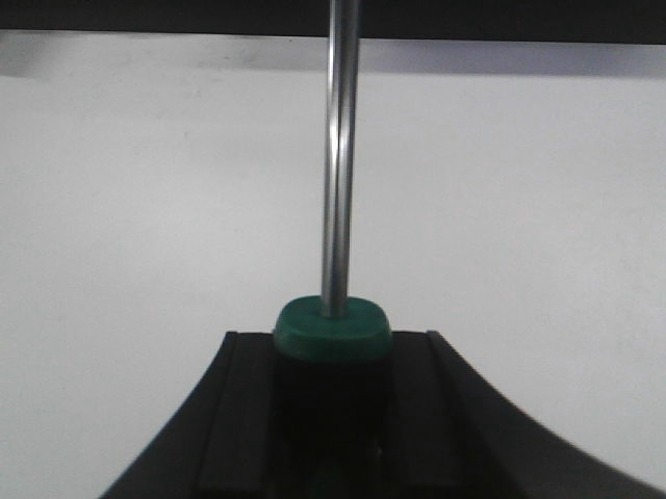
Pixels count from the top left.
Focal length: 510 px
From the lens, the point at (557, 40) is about 61.3 cm away.
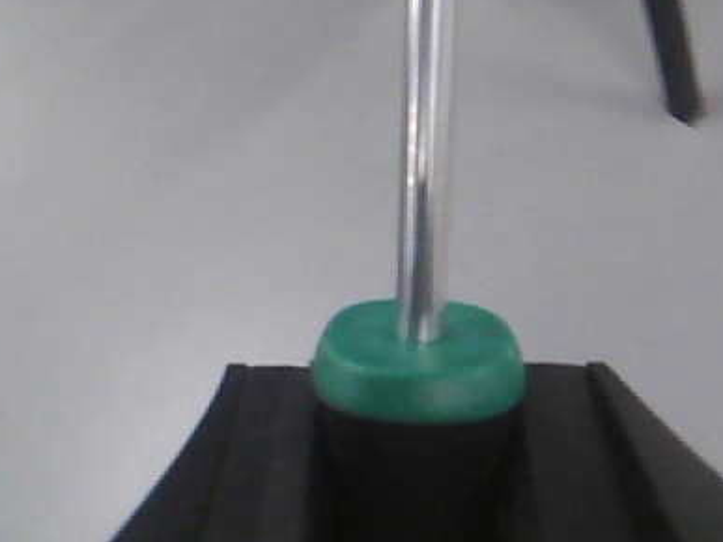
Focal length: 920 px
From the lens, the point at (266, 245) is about 133.7 cm away.
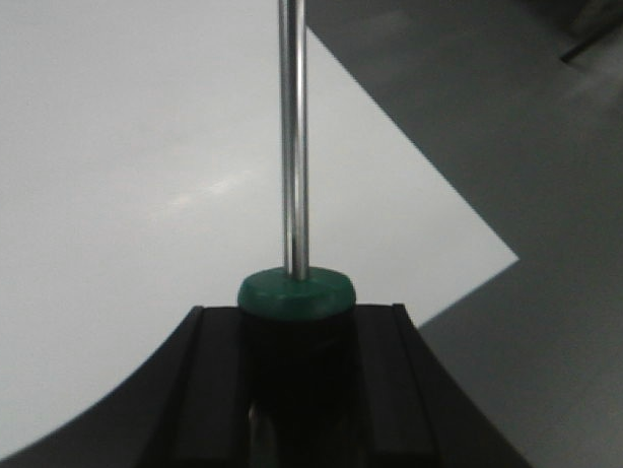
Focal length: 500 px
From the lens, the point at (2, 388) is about 39.2 cm away.
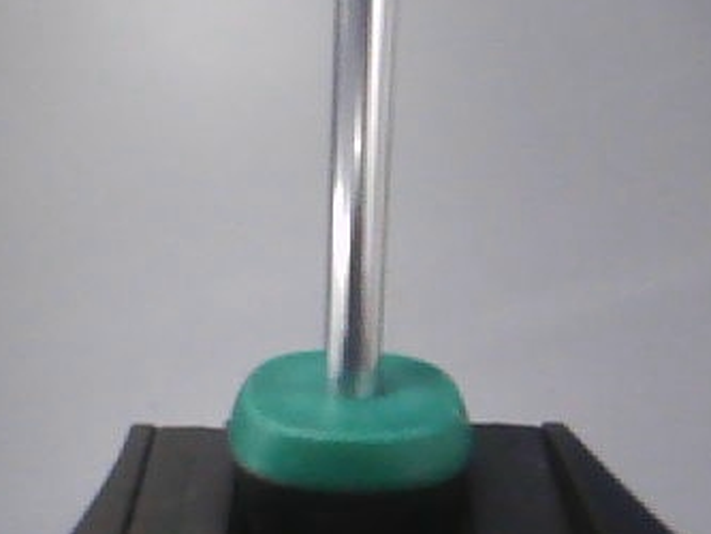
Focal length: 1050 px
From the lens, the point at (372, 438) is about 9.6 cm away.
